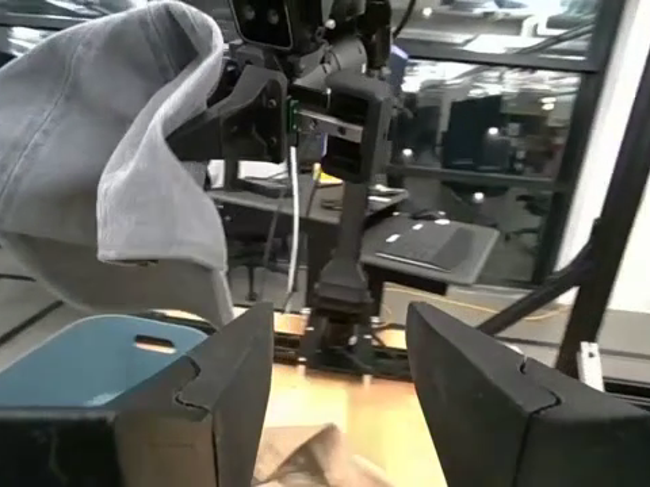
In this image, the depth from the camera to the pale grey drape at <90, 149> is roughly 8.5 in.
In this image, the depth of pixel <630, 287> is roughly 123.5 in.
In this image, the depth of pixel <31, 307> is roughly 103.6 in.
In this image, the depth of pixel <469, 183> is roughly 142.0 in.
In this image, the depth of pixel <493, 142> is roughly 139.5 in.
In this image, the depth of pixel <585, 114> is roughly 132.9 in.
